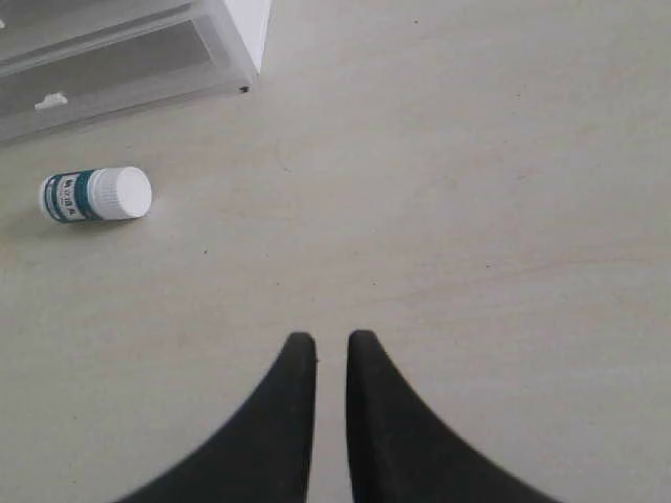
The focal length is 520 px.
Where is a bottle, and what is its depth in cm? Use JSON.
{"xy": [94, 195], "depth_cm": 35.4}
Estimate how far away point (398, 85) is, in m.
0.384
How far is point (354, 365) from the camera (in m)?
0.099
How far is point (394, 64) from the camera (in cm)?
40.1
